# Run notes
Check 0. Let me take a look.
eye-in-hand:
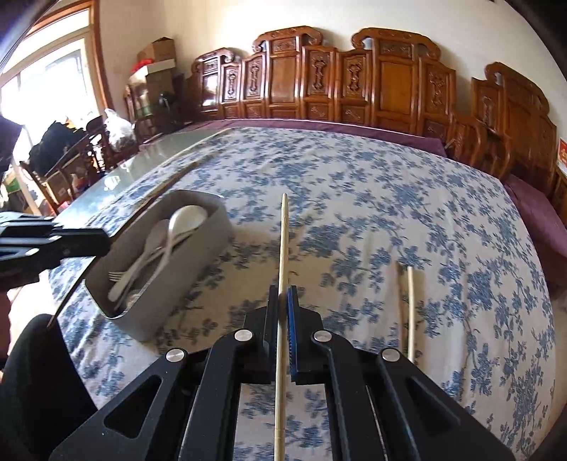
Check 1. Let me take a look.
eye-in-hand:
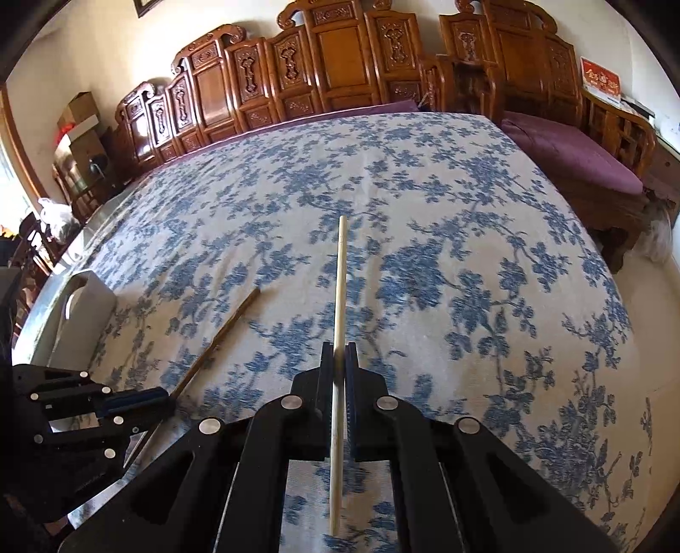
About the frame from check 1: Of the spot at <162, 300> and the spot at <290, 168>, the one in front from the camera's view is the spot at <162, 300>.
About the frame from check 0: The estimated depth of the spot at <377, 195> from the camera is 345 millimeters.
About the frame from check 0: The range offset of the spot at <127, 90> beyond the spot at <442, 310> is 1077 millimeters.
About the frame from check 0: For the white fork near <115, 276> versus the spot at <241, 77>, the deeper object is the spot at <241, 77>.
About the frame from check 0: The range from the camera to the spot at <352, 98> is 1018 millimeters.
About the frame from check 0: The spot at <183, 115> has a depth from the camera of 1644 millimeters.
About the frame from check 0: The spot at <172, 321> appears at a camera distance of 209 millimeters.
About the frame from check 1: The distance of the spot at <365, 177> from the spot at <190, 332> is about 249 millimeters.
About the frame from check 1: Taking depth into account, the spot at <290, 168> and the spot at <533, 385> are 383 millimeters apart.
